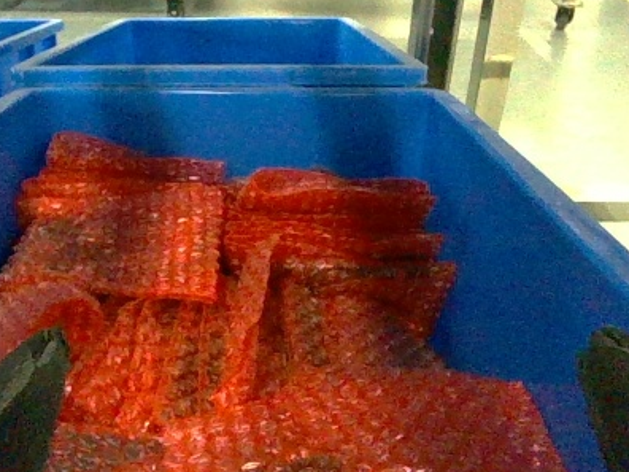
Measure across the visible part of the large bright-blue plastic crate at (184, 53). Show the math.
Real span ≈ 34.9 cm
Endpoints: (37, 56), (397, 50)
Span in the image = √((397 - 37)² + (56 - 50)²) = 360 px
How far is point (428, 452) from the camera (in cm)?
23.1
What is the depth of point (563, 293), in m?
0.26
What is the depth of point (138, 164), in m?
0.48
